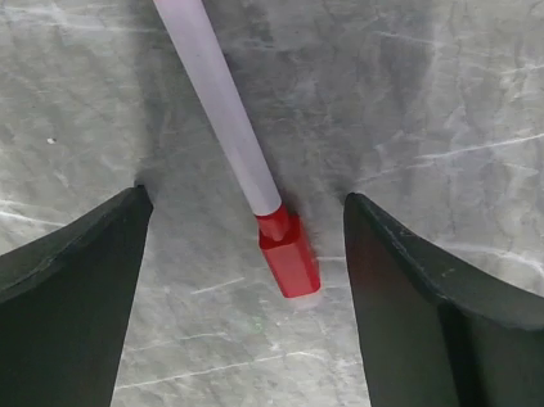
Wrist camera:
Is the gripper to the left of the red cap at pixel 286,248 in the image?
Yes
